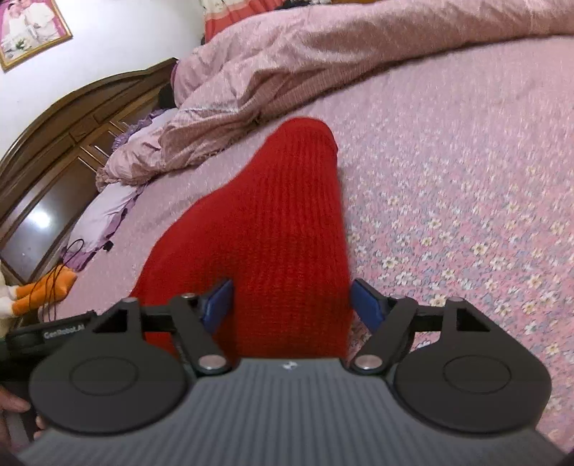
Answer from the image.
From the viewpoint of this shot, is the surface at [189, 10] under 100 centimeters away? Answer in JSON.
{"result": false}

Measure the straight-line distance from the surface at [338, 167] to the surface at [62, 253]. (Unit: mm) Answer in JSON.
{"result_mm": 1032}

